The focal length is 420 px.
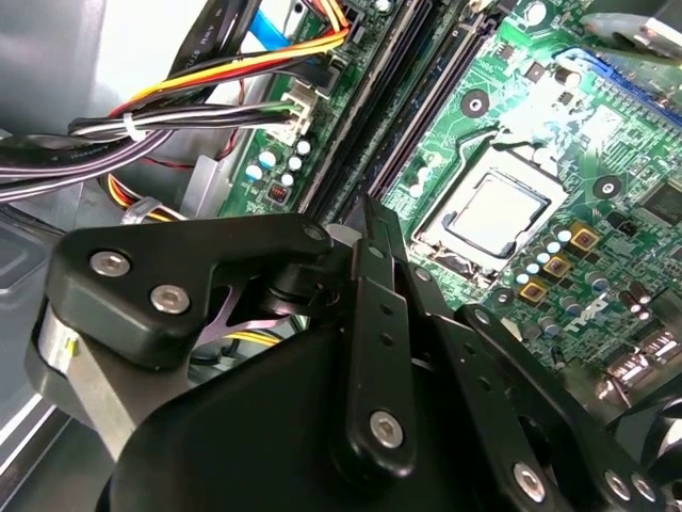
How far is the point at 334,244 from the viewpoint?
0.412 ft

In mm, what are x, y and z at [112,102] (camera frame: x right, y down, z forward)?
(-118, -78, 216)

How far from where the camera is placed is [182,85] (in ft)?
0.46

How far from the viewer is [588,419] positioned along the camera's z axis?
3.70 inches

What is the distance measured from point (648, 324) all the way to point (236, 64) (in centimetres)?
24.6

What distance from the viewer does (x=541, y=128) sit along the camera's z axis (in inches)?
7.27

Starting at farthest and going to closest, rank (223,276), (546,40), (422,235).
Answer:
(422,235)
(546,40)
(223,276)

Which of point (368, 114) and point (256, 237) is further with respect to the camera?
point (368, 114)

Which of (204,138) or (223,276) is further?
(204,138)

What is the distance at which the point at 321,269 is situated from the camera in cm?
11.1

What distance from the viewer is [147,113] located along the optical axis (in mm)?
142

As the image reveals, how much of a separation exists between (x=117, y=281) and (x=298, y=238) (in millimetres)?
49

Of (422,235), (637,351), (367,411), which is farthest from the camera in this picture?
(637,351)

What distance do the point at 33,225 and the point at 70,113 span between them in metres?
0.07

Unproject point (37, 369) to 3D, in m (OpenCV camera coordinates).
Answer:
(-0.057, 0.022, 0.079)

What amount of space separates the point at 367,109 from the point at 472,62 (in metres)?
0.05

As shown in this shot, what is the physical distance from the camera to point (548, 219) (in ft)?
0.66

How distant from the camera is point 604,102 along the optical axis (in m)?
0.18

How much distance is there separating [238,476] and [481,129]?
0.575 ft

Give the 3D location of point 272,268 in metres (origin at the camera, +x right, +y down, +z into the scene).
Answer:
(-0.017, 0.004, 0.106)

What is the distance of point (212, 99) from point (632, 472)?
0.688 feet

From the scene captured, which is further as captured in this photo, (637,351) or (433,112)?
(637,351)

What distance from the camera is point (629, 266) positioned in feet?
0.70
